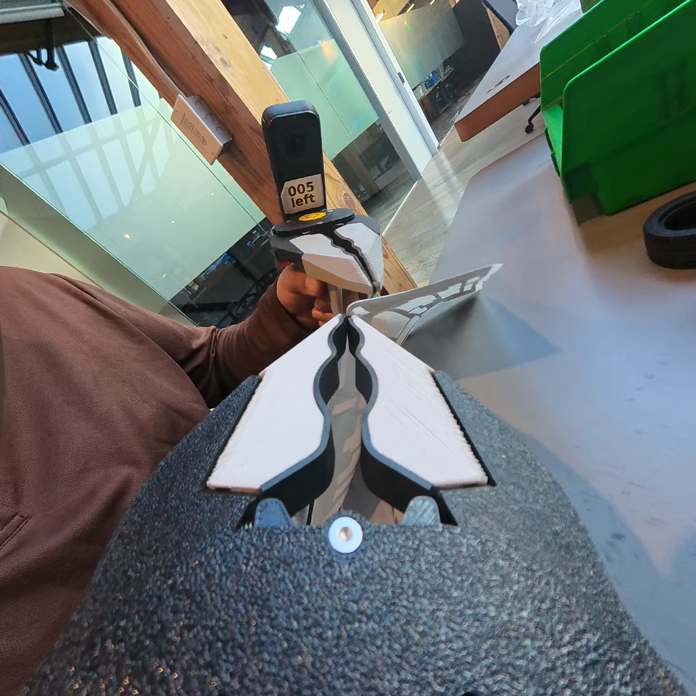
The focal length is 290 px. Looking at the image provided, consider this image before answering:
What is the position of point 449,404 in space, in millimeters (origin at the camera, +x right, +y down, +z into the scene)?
(30, 16, 85)

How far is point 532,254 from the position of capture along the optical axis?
25.5cm

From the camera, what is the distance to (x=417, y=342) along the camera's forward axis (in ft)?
0.907

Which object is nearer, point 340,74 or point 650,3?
point 650,3

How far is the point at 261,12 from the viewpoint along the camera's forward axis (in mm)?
2769

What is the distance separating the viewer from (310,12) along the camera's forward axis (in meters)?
3.186

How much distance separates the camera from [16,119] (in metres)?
2.093

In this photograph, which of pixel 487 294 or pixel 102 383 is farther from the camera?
pixel 102 383

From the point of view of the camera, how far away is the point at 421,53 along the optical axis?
4747mm

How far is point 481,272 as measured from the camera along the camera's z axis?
231 millimetres

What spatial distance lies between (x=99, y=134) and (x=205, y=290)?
105.2 centimetres

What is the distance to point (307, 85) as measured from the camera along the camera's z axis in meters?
3.033

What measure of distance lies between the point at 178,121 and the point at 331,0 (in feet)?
14.975

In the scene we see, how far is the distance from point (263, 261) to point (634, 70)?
278.8cm

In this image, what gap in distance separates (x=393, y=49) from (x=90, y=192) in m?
5.002

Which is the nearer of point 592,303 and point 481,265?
point 592,303

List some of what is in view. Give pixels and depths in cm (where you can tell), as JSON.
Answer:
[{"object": "sheet", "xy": [425, 297]}, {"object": "table", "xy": [564, 433], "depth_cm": 14.5}]

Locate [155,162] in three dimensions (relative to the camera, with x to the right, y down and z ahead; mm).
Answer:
(-1260, -1210, 1910)
